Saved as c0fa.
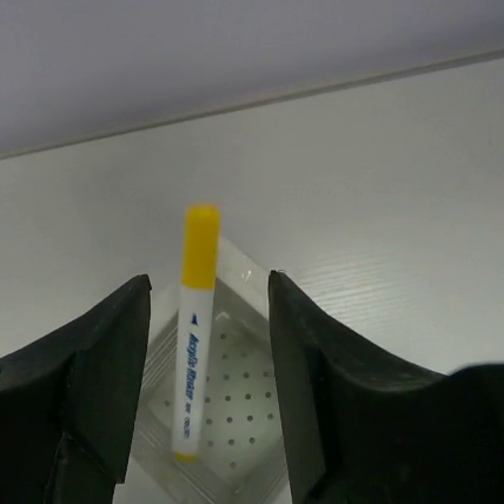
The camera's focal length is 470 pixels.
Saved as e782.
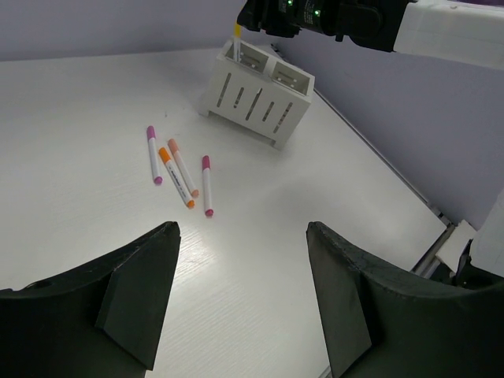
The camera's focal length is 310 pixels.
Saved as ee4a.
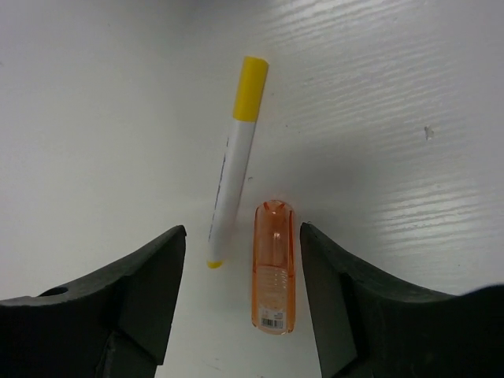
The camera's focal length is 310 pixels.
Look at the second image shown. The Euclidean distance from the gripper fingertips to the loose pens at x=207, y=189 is 0.37 meters.
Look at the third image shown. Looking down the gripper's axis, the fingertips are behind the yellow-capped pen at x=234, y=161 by 0.04 meters.
